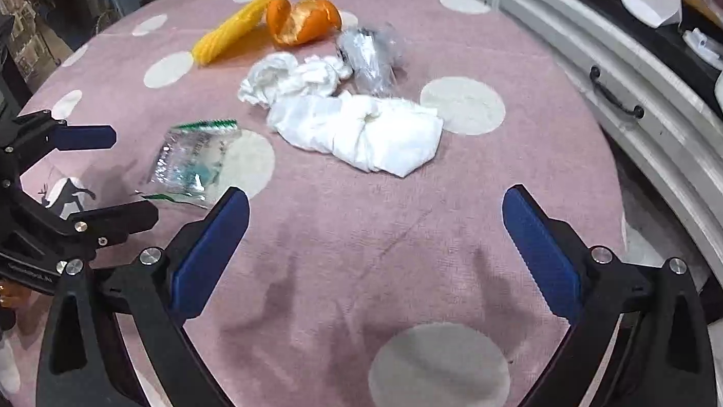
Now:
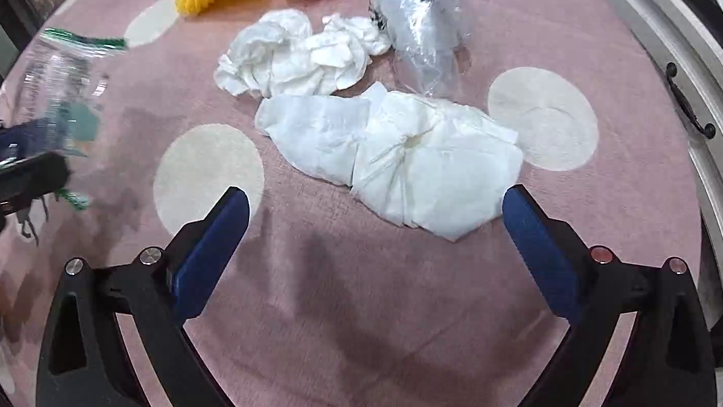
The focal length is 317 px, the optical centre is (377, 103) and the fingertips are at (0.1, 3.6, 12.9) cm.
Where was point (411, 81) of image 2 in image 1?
[365, 88]
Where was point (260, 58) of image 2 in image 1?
[269, 80]
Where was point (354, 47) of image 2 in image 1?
[328, 70]
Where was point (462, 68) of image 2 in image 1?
[401, 81]
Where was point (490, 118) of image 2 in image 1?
[420, 105]
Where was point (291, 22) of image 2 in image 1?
[286, 59]
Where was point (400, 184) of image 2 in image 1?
[363, 143]
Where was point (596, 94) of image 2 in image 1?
[503, 87]
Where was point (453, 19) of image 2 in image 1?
[389, 48]
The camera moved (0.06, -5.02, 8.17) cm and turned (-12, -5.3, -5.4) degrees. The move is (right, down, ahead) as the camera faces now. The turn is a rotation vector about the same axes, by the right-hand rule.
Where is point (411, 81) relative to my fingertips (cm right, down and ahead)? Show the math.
In image 1: (365, 88)
Lens distortion: small
Without the rotation = (365, 88) rotated by (12, 5.3, 5.4) degrees = (399, 20)
Disparity in y = 20 − 81 = -61 px
Pixels from centre = 20 − 103 = -83 px
Depth = (focal length × move down − pixels from centre × move ahead) ÷ disparity = (317 × (-5.02) − (-83) × 8.17) ÷ (-61) = (-1591.34 − (-678.11)) ÷ (-61) = -913.23 ÷ (-61) = 15.0 cm
Right of the camera = (x − centre x) × depth ÷ focal length = (411 − 377) × 15.0 ÷ 317 = 1.6 cm
Down from the camera = (y − centre y) × depth ÷ focal length = (81 − 103) × 15.0 ÷ 317 = -1.0 cm
Offset = (right, down, depth) − fingertips = (1.6, -1.0, 15.0) − (0.1, 3.6, 12.9) = (1.5, -4.6, 2.1) cm
Would closing now pinch that exact spot? no
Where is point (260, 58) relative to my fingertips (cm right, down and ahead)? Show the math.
In image 1: (269, 80)
Lens distortion: small
Without the rotation = (269, 80) rotated by (12, 5.3, 5.4) degrees = (303, 4)
Disparity in y = 4 − 58 = -54 px
Pixels from centre = 4 − 103 = -99 px
Depth = (focal length × move down − pixels from centre × move ahead) ÷ disparity = (317 × (-5.02) − (-99) × 8.17) ÷ (-54) = (-1591.34 − (-808.83)) ÷ (-54) = -782.51 ÷ (-54) = 14.5 cm
Right of the camera ≈ -5.7 cm
Down from the camera ≈ -2.2 cm
Offset = (right, down, depth) − fingertips = (-5.7, -2.2, 14.5) − (0.1, 3.6, 12.9) = (-5.8, -5.8, 1.6) cm
Would closing now pinch that exact spot? no
